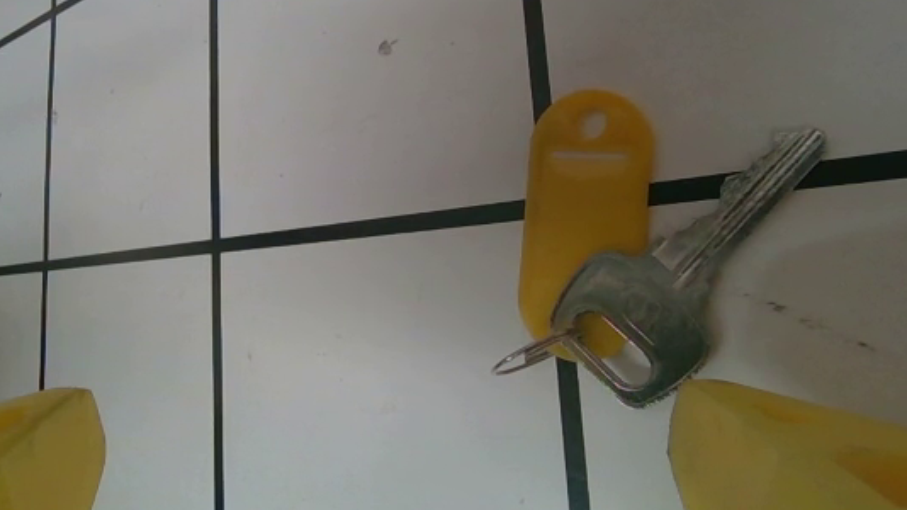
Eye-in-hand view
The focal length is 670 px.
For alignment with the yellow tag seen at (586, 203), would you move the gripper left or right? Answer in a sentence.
For the yellow tag seen at (586, 203), it's right.
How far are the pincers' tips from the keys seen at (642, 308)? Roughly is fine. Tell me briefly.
49 mm.
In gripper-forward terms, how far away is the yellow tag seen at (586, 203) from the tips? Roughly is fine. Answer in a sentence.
I'd say 38 mm.
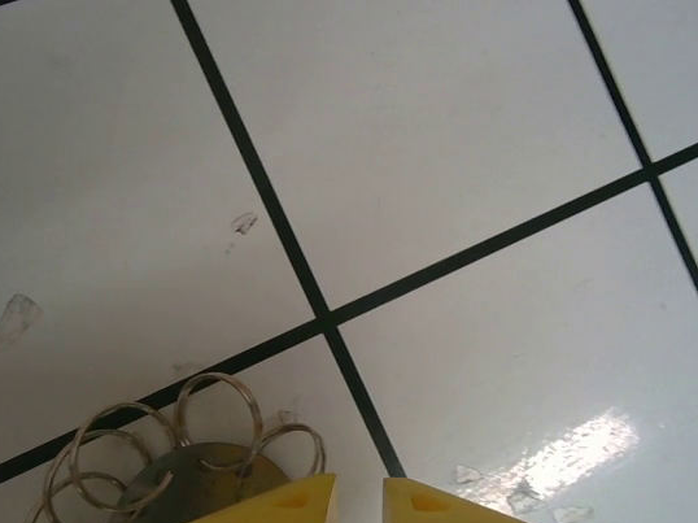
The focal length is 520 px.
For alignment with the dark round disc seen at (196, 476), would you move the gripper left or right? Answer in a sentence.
For the dark round disc seen at (196, 476), it's left.
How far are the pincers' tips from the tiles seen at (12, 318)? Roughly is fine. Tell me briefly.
88 mm.
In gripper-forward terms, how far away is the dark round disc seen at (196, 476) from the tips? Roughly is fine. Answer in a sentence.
I'd say 20 mm.
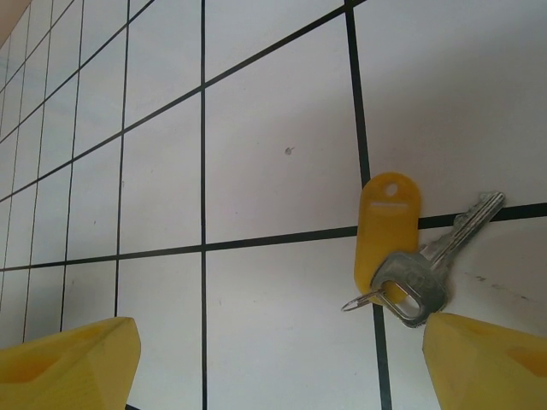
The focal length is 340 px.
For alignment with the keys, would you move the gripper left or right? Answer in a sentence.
For the keys, it's right.
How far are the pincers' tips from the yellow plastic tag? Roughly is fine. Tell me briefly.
58 mm.
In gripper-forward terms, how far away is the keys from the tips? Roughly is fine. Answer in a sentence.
I'd say 26 mm.
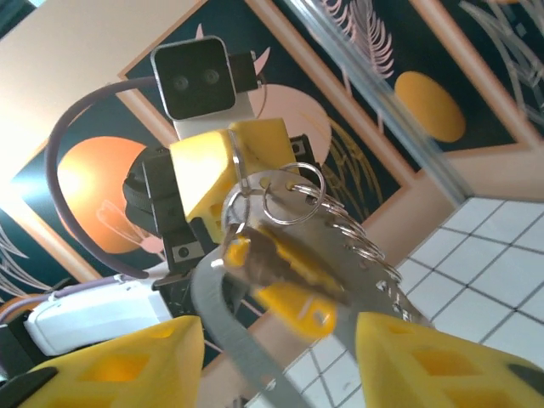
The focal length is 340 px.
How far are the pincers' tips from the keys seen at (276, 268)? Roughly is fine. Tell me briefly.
26 mm.
